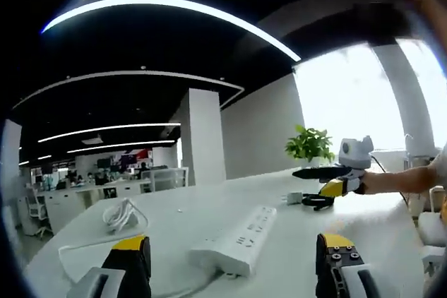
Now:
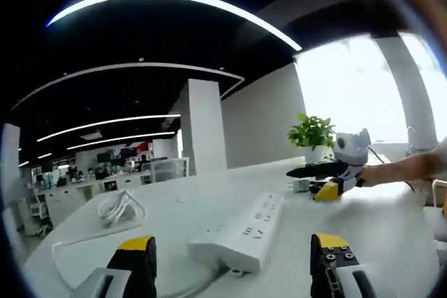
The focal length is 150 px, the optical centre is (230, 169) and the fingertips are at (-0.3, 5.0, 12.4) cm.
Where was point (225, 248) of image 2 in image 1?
[220, 254]
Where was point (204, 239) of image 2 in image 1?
[201, 246]
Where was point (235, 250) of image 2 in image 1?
[229, 256]
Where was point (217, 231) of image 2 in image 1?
[213, 241]
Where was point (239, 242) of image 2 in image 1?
[232, 250]
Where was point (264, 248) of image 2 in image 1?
[254, 255]
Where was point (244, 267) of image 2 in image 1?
[237, 270]
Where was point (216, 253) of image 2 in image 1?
[212, 258]
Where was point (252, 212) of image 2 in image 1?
[245, 224]
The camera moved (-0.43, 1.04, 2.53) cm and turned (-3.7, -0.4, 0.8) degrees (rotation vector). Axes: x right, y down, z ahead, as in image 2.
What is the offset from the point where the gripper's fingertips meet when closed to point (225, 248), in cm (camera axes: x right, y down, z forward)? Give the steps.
In image 1: (220, 254)
Lens distortion: too large to triangulate
Depth: about 14.0 cm
Right of the camera: about -0.5 cm
Down from the camera: about 8.3 cm
Offset = (right, down, depth) - fingertips = (-0.5, 8.3, 14.0) - (-0.3, 5.0, 12.4) = (-0.2, 3.3, 1.6) cm
Between the fingers? no
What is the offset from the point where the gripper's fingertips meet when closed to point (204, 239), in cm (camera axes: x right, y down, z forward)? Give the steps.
In image 1: (201, 246)
Lens distortion: too large to triangulate
Depth: about 16.3 cm
Right of the camera: about -3.1 cm
Down from the camera: about 8.3 cm
Offset = (right, down, depth) - fingertips = (-3.1, 8.3, 16.3) - (-0.3, 5.0, 12.4) = (-2.8, 3.3, 3.9) cm
Between the fingers? no
